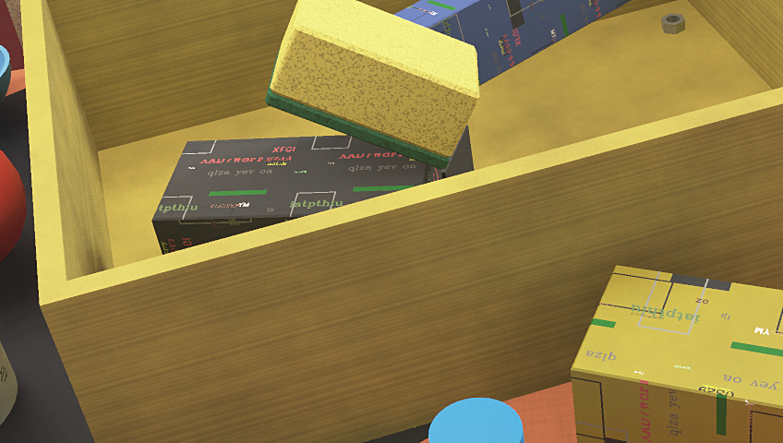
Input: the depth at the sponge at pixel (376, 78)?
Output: 59 cm
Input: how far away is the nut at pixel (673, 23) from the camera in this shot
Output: 82 cm
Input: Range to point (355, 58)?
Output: 58 cm
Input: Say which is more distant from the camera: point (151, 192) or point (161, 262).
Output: point (151, 192)
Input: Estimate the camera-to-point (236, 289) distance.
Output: 53 cm
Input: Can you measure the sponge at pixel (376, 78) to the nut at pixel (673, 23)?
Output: 30 cm
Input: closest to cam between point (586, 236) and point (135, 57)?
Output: point (586, 236)
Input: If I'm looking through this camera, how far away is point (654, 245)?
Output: 57 cm
